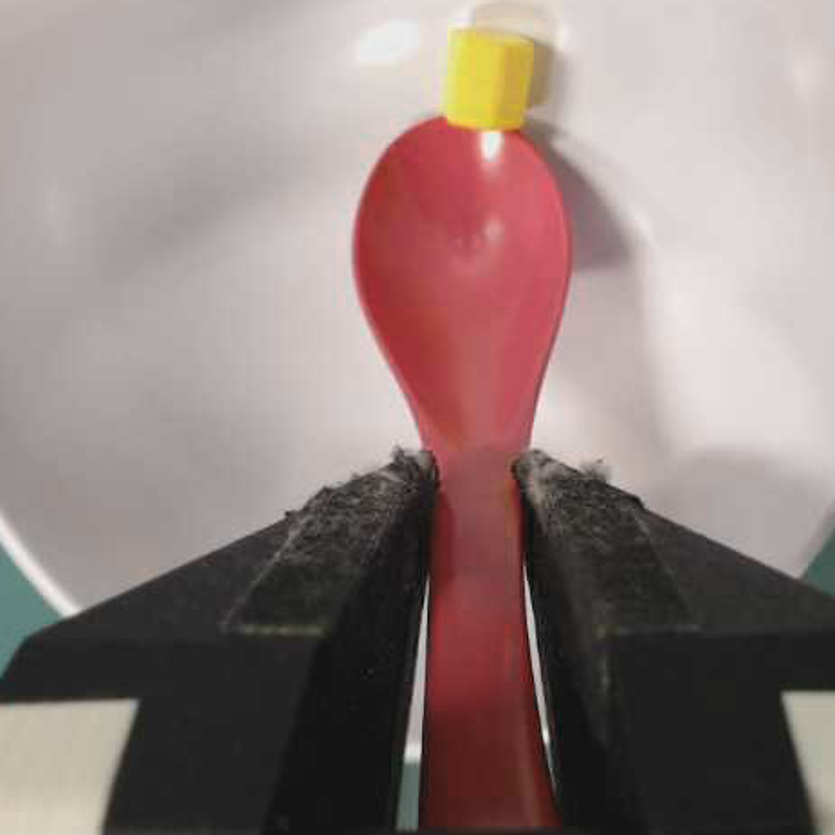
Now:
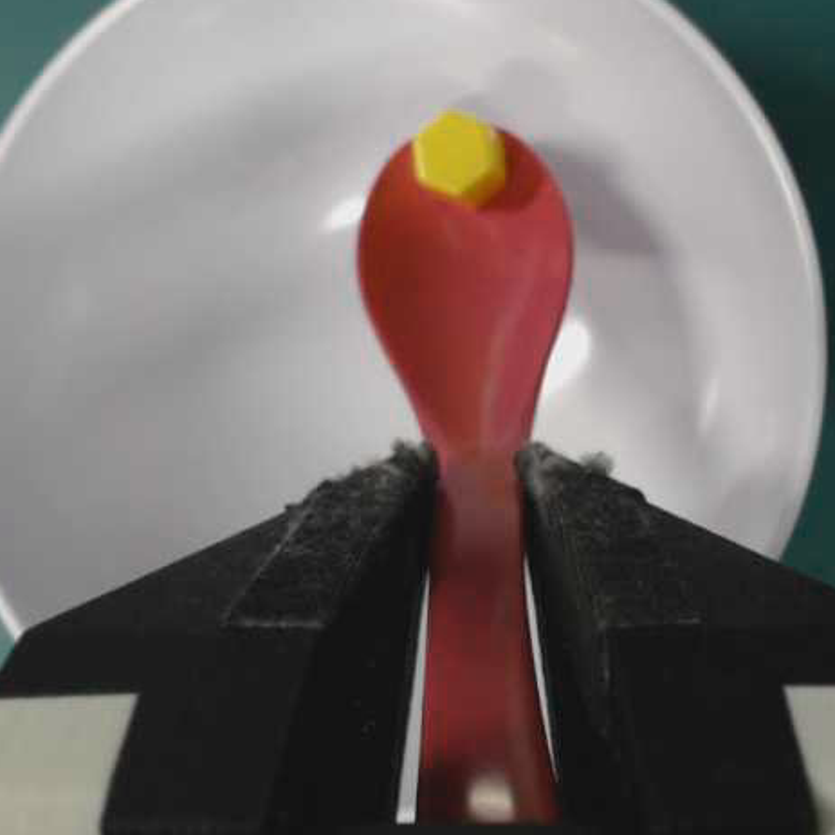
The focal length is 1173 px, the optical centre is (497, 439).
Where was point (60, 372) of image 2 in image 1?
[28, 215]
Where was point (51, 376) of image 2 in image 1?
[18, 220]
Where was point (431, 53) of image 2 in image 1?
out of view
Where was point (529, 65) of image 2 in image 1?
out of view
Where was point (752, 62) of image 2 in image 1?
out of view
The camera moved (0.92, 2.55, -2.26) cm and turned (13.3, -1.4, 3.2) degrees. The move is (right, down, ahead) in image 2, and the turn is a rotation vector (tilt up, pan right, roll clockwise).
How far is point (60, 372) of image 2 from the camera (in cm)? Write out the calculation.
In image 1: (28, 215)
Lens distortion: small
Corrected for the turn = (28, 215) rotated by (-13.3, 1.4, -3.2) degrees = (63, 516)
Disparity in y = 516 - 372 = 144 px
Pixels from centre = 516 - 439 = 77 px
Depth = (focal length * move down - pixels from centre * move ahead) / disparity = (1173 * 2.55 - 77 * (-2.26)) / 144 = (2991.15 - (-174.02)) / 144 = 3165.17 / 144 = 22.0 cm
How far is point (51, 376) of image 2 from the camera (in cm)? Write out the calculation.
In image 1: (18, 220)
Lens distortion: small
Corrected for the turn = (18, 220) rotated by (-13.3, 1.4, -3.2) degrees = (54, 521)
Disparity in y = 521 - 376 = 145 px
Pixels from centre = 521 - 439 = 82 px
Depth = (focal length * move down - pixels from centre * move ahead) / disparity = (1173 * 2.55 - 82 * (-2.26)) / 145 = (2991.15 - (-185.32)) / 145 = 3176.47 / 145 = 21.9 cm
